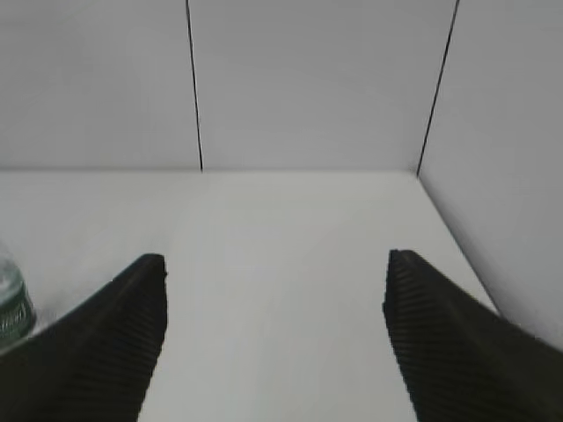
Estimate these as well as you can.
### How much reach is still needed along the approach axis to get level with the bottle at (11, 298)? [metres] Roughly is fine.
0.23 m.

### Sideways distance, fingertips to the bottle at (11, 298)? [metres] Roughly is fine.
0.24 m left.

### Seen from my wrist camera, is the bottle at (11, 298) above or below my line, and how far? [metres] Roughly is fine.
0.18 m down.

